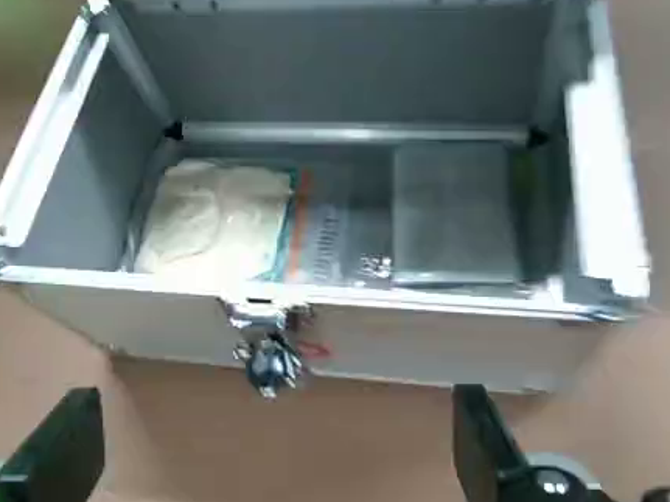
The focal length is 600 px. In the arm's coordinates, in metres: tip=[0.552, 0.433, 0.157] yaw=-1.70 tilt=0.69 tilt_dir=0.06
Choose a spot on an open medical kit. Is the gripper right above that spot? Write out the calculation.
Open medical kit: at (478, 341)
Where the gripper would land: (350, 467)
Offset right in the image ≈ 0.058 m
Offset up in the image ≈ 0.033 m
Image right, in the arm's axes = (cos(yaw), sin(yaw)) = (cos(-1.70), sin(-1.70)) = (-0.129, -0.992)
Image up, in the arm's axes = (-sin(yaw), cos(yaw)) = (0.992, -0.129)
Move = offset right × image right + offset up × image up = 0.058 × (-0.129, -0.992) + 0.033 × (0.992, -0.129) = (0.025, -0.062) m
Goal = tip + move = (0.552, 0.433) + (0.025, -0.062) = (0.577, 0.371) m
Length of the move = √(0.025² + (-0.062)²) = 0.067 m
Lined up (within 0.02 m)? 0.067 ≥ 0.02, so no
